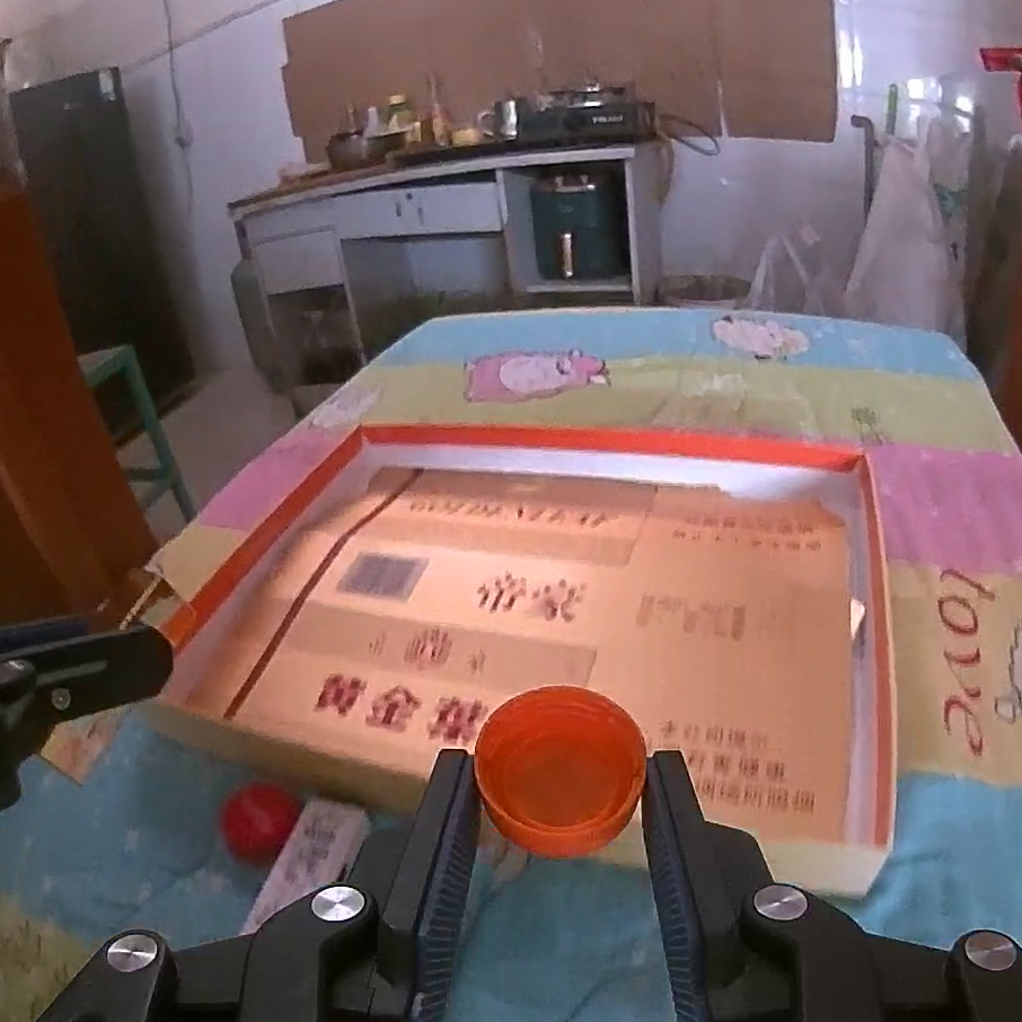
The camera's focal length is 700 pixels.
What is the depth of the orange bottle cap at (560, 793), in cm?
12.7
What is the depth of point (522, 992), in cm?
18.3
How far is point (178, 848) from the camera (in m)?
0.227
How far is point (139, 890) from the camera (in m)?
0.213
